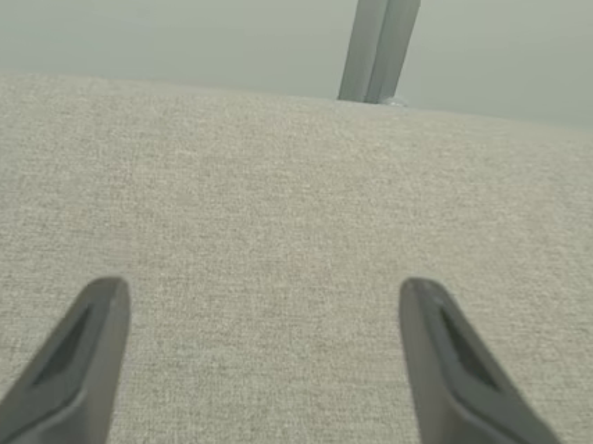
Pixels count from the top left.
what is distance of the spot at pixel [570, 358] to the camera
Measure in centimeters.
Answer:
The range from the camera to the spot at pixel [570, 358] is 25.9 cm.
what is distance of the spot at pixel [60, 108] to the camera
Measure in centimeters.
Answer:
The camera is separated from the spot at pixel [60, 108] by 36.1 cm.
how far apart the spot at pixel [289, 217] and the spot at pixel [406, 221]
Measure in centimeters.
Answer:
The direct distance between the spot at pixel [289, 217] and the spot at pixel [406, 221] works out to 5.5 cm.
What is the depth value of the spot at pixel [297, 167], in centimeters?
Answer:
The camera is separated from the spot at pixel [297, 167] by 34.6 cm.
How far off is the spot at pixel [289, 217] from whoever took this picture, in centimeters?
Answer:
Relative to the camera, the spot at pixel [289, 217] sits at a depth of 30.4 cm.
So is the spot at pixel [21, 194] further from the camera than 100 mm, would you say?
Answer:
Yes
